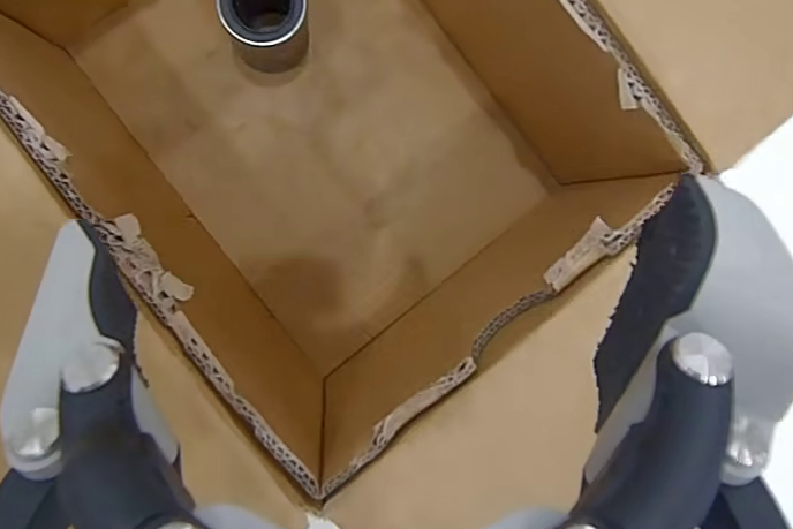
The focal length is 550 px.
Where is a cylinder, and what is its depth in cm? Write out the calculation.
Position in the image: (262, 0)
Edges: (219, 17), (307, 14)
Span in the image = √((307 − 219)² + (17 − 14)²) = 88 px
Physical span ≈ 4.9 cm
Distance = focal length × physical span / span in the image = 550 × 4.9 / 88 = 30.6 cm
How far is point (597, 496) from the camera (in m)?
0.065
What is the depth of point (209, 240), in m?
0.359
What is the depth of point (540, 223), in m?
0.351
